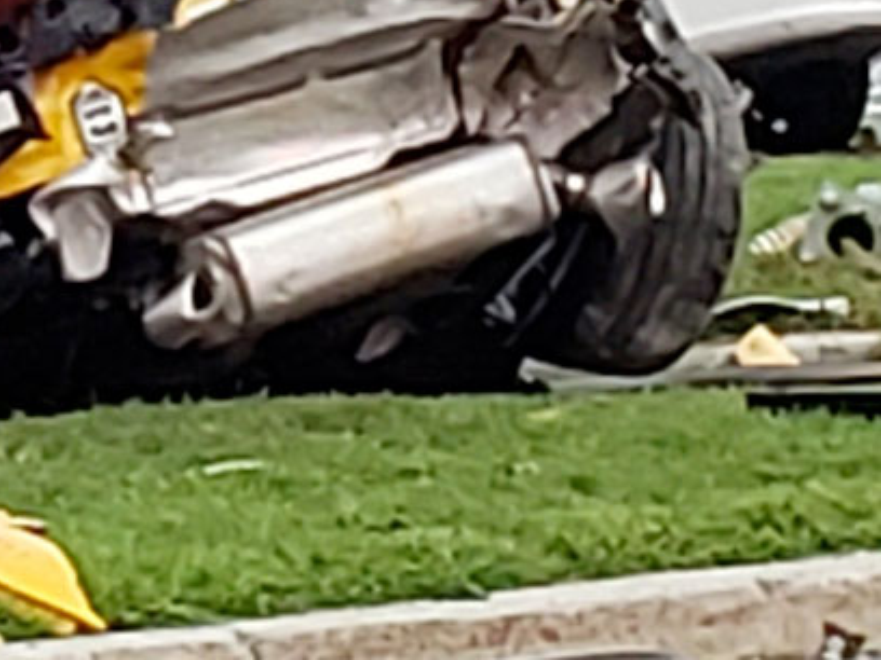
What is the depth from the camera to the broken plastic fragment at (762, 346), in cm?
970.3
